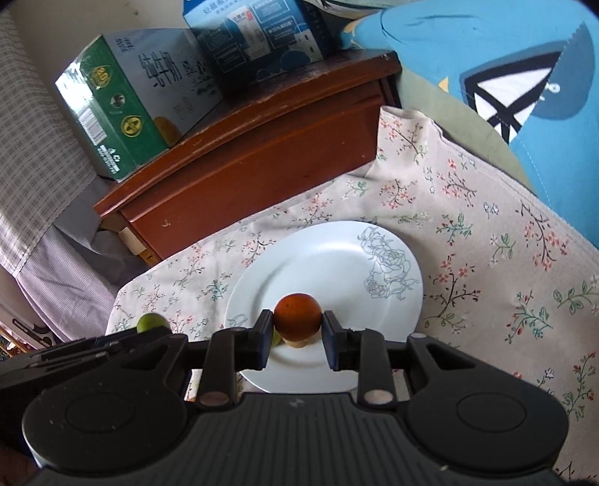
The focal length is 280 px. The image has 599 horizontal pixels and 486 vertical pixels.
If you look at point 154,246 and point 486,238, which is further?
point 154,246

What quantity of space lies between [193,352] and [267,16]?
55.2 centimetres

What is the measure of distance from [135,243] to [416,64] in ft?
2.081

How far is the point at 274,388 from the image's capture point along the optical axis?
219 millimetres

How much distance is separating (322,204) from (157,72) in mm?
325

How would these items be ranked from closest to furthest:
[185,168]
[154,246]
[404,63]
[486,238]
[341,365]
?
[341,365], [486,238], [404,63], [185,168], [154,246]

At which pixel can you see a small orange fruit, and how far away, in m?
(298, 315), 0.140 m

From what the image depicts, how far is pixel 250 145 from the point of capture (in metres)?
0.349

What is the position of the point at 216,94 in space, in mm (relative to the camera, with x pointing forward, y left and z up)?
(510, 170, 337)

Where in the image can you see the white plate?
[337, 262]

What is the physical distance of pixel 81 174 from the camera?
53.8cm

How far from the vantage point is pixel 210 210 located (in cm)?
40.9

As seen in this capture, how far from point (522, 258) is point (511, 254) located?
1.6 centimetres

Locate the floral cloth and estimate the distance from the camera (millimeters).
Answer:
(487, 243), 224 millimeters

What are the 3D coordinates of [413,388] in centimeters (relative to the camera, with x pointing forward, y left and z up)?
(7.3, -3.6, -4.2)

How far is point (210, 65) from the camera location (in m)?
0.486

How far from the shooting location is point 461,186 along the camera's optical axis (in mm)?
238

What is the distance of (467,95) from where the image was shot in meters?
0.173

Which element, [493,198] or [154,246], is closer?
[493,198]

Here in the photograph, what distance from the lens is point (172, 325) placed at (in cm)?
35.2
